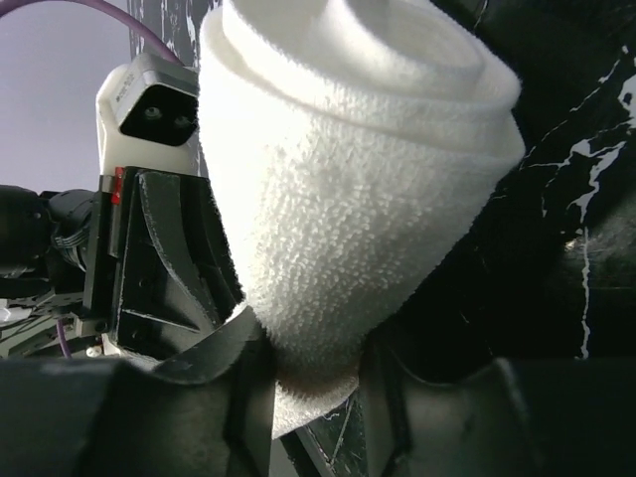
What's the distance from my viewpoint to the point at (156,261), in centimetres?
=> About 21.4 cm.
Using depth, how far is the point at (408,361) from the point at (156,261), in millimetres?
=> About 176 mm.
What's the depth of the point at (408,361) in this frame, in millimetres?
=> About 77 mm.
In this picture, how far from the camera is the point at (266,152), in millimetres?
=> About 74 mm.
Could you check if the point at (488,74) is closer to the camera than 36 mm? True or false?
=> False.
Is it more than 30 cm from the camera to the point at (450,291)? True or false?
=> False.
